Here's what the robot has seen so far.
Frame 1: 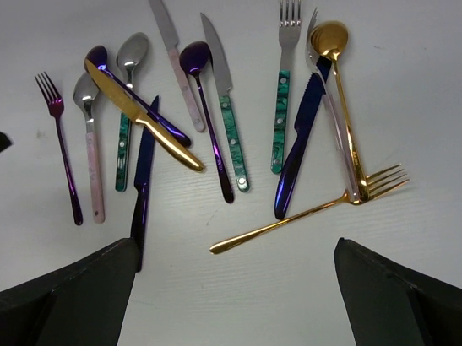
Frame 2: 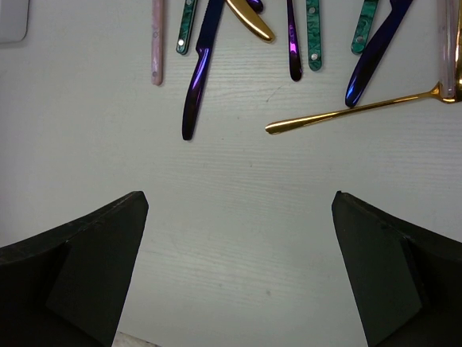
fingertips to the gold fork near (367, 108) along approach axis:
0.137m
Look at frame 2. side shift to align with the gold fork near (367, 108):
0.118m right
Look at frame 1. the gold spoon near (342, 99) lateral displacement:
0.113m right
